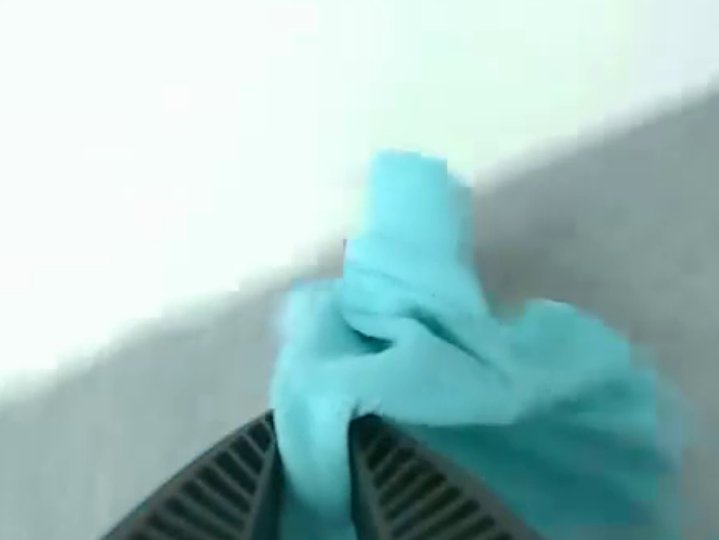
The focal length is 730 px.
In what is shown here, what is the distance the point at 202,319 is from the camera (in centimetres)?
43.5

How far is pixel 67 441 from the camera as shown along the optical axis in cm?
41.7

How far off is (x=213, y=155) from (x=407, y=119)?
0.105 meters

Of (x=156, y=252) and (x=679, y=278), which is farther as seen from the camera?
(x=156, y=252)

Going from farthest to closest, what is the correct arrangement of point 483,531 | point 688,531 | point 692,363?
point 692,363 → point 688,531 → point 483,531

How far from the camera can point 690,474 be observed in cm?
32.1

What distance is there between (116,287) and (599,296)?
0.895 feet

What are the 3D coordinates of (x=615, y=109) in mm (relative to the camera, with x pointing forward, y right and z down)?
(416, 144, -90)

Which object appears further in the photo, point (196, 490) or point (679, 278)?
point (679, 278)

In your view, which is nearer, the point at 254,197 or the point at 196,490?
the point at 196,490

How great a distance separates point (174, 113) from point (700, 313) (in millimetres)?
273

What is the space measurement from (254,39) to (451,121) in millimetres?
122

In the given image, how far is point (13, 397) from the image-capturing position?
443 millimetres

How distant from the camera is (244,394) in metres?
0.402

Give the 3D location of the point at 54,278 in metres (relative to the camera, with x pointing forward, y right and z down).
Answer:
(0.417, -0.172, 0.005)

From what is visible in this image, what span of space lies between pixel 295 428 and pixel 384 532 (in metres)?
0.030

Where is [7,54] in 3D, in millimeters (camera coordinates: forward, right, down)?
(312, -147, -90)

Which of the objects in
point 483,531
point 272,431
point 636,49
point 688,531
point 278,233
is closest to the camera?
point 483,531

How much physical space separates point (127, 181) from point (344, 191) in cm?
11.8

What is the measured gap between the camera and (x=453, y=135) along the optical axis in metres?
0.414

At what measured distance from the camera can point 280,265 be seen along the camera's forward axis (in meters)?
0.441

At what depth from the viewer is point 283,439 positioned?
122mm

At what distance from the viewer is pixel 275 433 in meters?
0.124
